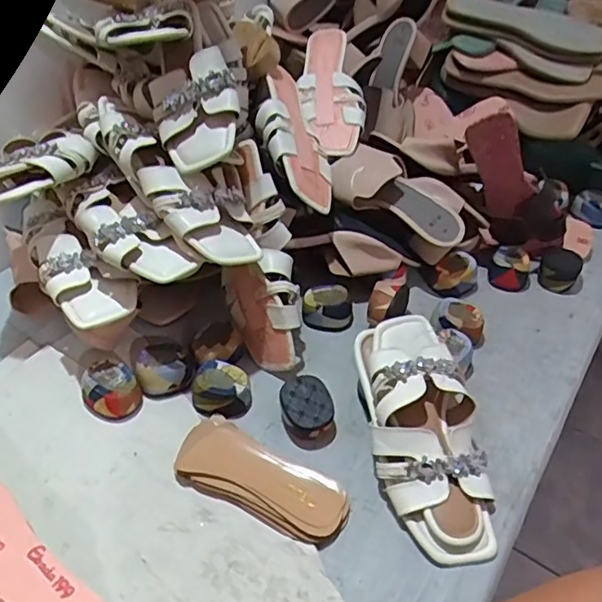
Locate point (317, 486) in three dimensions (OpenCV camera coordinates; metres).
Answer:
(0.016, 0.173, 0.540)

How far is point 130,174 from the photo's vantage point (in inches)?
23.10

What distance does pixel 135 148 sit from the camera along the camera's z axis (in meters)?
0.580

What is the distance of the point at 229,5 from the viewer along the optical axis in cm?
70.6

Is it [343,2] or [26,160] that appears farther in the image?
[343,2]

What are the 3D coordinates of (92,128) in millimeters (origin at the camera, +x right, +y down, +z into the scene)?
(-226, -187, 628)

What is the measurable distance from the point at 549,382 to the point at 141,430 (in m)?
0.457

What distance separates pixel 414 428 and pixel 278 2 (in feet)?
2.360

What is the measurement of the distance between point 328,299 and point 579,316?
0.325m

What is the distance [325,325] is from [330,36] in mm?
392

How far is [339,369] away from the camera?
68.1 centimetres

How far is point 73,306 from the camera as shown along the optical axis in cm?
58.3

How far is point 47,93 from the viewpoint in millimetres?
697

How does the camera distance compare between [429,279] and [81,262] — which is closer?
[81,262]

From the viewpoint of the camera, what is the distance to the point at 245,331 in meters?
0.670

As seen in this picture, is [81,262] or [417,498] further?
[81,262]

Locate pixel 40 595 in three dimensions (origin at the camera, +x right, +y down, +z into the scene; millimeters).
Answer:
(-178, 201, 396)

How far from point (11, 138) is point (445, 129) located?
1.866 feet

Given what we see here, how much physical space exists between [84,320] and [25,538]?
0.217 meters

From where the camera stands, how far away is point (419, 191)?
0.744 m

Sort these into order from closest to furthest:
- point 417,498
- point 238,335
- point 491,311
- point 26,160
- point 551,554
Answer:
point 417,498, point 26,160, point 238,335, point 491,311, point 551,554

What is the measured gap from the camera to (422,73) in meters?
0.876

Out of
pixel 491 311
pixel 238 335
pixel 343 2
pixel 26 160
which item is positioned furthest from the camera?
pixel 343 2
